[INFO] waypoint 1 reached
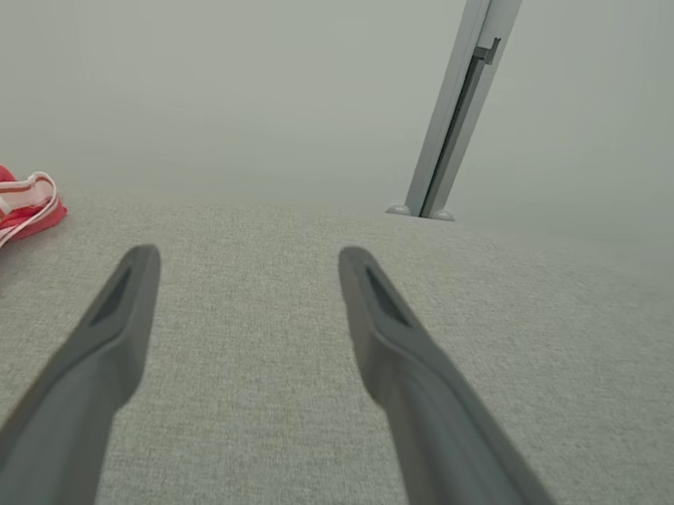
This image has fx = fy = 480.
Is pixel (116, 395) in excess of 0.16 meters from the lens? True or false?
False
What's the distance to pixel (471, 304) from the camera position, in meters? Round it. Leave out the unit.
0.35
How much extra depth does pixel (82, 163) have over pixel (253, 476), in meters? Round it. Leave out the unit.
0.50
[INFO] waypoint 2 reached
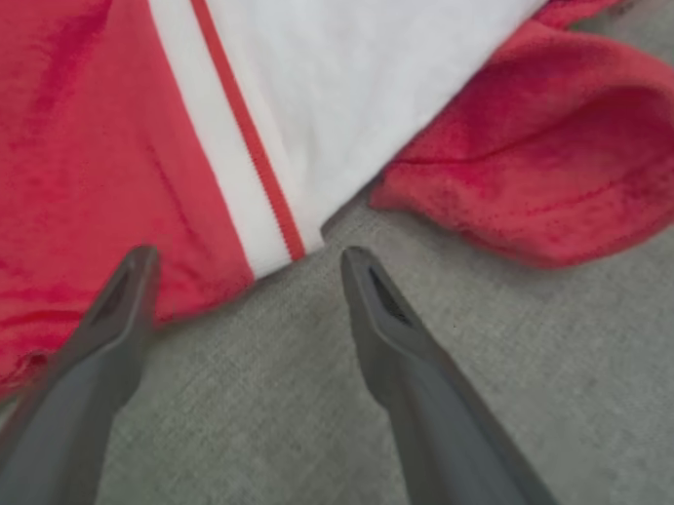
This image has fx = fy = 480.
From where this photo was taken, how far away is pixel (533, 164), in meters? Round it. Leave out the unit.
0.12
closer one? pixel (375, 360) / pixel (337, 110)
pixel (375, 360)
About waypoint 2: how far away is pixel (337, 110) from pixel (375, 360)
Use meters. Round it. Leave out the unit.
0.06
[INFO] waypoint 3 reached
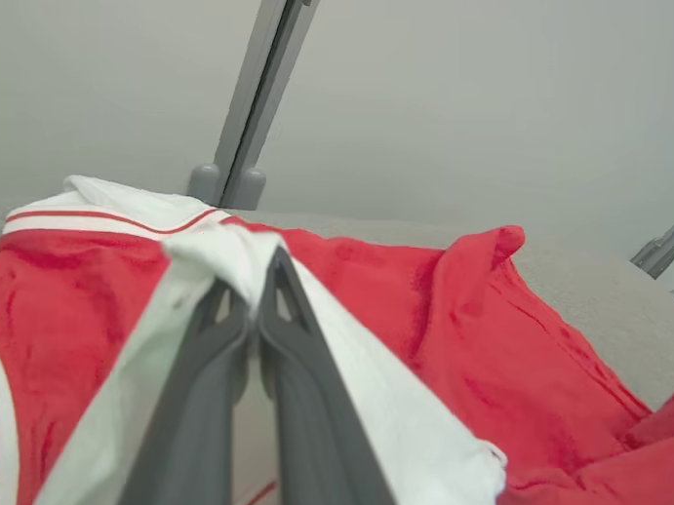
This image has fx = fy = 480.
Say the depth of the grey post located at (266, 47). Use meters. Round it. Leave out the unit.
0.57
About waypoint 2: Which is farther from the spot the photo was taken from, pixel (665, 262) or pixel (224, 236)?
pixel (665, 262)
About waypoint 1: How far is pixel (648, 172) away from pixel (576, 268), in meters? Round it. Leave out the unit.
0.48
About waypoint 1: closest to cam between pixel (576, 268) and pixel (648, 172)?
pixel (576, 268)
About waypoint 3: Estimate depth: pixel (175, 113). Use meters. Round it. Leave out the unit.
0.57
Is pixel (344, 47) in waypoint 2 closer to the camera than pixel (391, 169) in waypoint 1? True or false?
True
